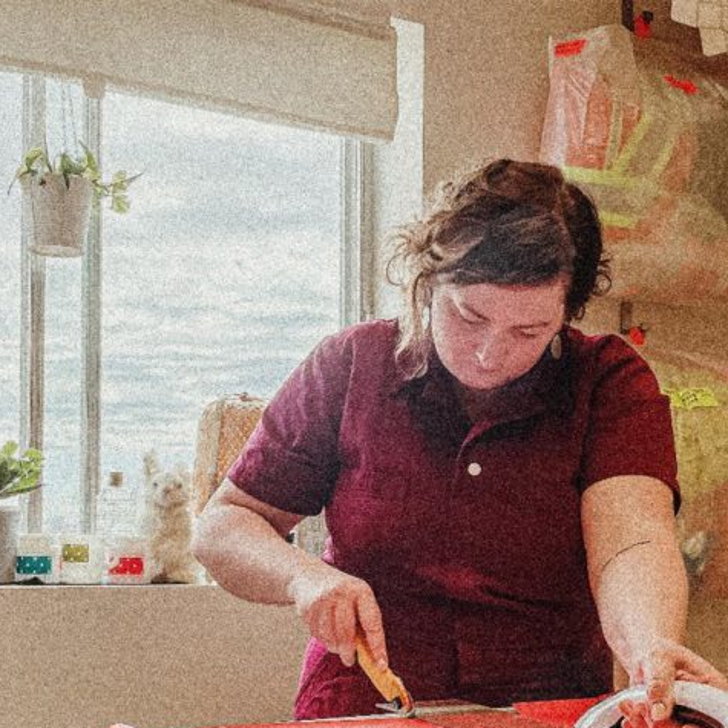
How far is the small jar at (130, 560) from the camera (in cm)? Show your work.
Edge pixels: (127, 536), (127, 584)
Actual size ≈ 9.6 cm
Size in the image = 584 - 536 = 48 px
Focal length ≈ 1150 px
Distance from the camera = focal length × actual size / size in the image = 1150 × 9.6 / 48 = 230.0 cm
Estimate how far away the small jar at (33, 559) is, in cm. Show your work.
Edge pixels: (35, 533), (35, 583)
Actual size ≈ 9.9 cm
Size in the image = 583 - 533 = 50 px
Distance from the camera = focal length × actual size / size in the image = 1150 × 9.9 / 50 = 227.7 cm
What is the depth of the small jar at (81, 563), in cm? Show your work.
Edge pixels: (81, 535), (81, 584)
Actual size ≈ 10.1 cm
Size in the image = 584 - 535 = 49 px
Distance from the camera = focal length × actual size / size in the image = 1150 × 10.1 / 49 = 237.0 cm
